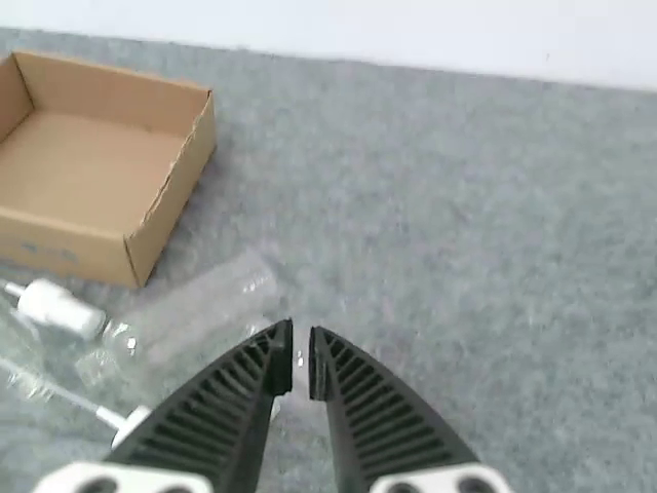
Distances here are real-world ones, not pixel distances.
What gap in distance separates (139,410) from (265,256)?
4.99 inches

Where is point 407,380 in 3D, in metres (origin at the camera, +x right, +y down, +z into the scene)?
(0.042, 0.081, 0.281)

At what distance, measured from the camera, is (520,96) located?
0.51 m

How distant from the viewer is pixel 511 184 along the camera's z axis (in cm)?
41.1

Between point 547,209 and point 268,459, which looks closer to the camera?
point 268,459

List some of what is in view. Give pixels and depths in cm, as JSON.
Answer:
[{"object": "bottle", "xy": [196, 308], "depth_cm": 29.3}, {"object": "box", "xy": [169, 200], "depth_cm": 30.6}]

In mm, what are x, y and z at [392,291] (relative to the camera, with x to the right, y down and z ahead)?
(38, 30, 321)

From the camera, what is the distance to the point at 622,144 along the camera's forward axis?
0.47 metres

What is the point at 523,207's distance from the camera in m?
0.39

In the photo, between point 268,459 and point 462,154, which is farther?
point 462,154

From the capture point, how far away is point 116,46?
1.537ft

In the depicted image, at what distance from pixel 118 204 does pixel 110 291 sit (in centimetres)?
7.5

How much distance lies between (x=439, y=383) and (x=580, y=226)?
0.668 feet

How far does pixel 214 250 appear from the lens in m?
0.32

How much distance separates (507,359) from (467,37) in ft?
1.18

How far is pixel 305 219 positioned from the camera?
0.35m

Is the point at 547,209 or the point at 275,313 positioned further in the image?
the point at 547,209

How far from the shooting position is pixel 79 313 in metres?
0.26
